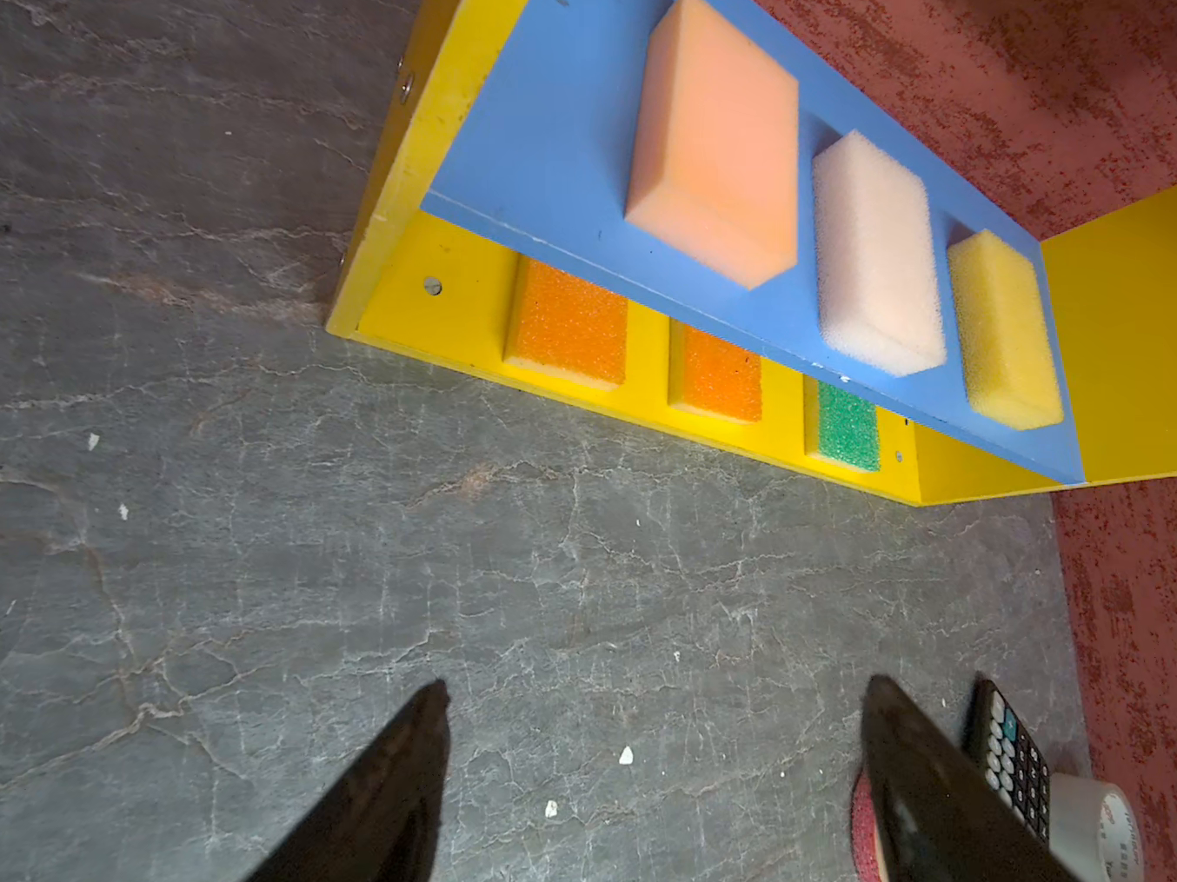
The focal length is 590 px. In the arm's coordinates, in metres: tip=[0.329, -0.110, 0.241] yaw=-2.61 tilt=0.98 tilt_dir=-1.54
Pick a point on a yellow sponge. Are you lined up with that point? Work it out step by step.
Yellow sponge: pixel (995, 281)
Going straight down, the gripper lands at: (356, 650)
Offset right in the image ≈ 0.311 m
Offset up in the image ≈ 0.197 m
Image right, in the arm's axes = (cos(yaw), sin(yaw)) = (cos(-2.61), sin(-2.61)) = (-0.862, -0.507)
Image up, in the arm's axes = (-sin(yaw), cos(yaw)) = (0.507, -0.862)
Move = offset right · image right + offset up · image up = 0.311 · (-0.862, -0.507) + 0.197 · (0.507, -0.862) = (-0.168, -0.327) m
Target = tip + move = (0.329, -0.110) + (-0.168, -0.327) = (0.161, -0.437) m
Distance to move = √((-0.168)² + (-0.327)²) = 0.368 m
Lined up (within 0.02 m)? 0.368 ≥ 0.02, so no
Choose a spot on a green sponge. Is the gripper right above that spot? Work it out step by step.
Green sponge: pixel (839, 419)
Going straight down, the gripper lands at: (356, 650)
Offset right in the image ≈ 0.325 m
Offset up in the image ≈ 0.148 m
Image right, in the arm's axes = (cos(yaw), sin(yaw)) = (cos(-2.61), sin(-2.61)) = (-0.862, -0.507)
Image up, in the arm's axes = (-sin(yaw), cos(yaw)) = (0.507, -0.862)
Move = offset right · image right + offset up · image up = 0.325 · (-0.862, -0.507) + 0.148 · (0.507, -0.862) = (-0.205, -0.292) m
Target = tip + move = (0.329, -0.110) + (-0.205, -0.292) = (0.124, -0.402) m
Distance to move = √((-0.205)² + (-0.292)²) = 0.357 m
Lined up (within 0.02 m)? 0.357 ≥ 0.02, so no
